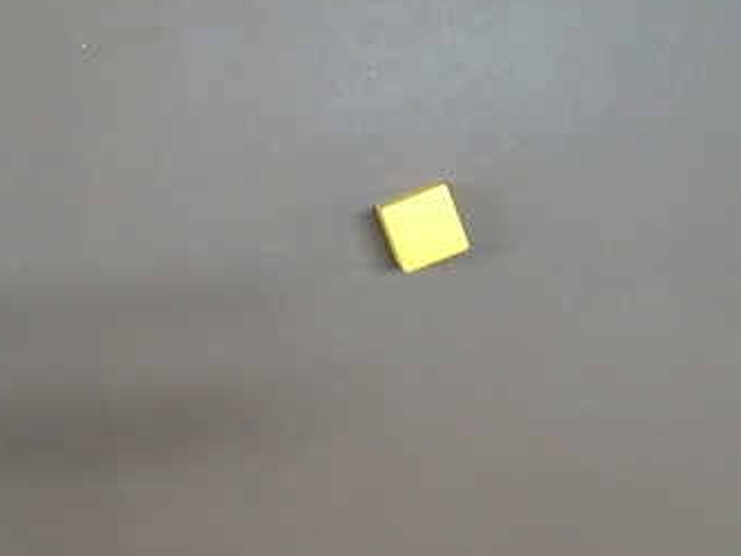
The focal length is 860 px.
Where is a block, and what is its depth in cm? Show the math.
Position in the image: (419, 221)
Endpoints: (387, 241), (456, 214)
Span in the image = √((456 − 387)² + (241 − 214)²) = 74 px
Actual span ≈ 5.3 cm
Distance = focal length × actual span ÷ span in the image = 860 × 5.3 ÷ 74 = 61.6 cm
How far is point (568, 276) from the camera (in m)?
0.666
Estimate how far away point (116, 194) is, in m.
0.656
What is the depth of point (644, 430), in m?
0.684
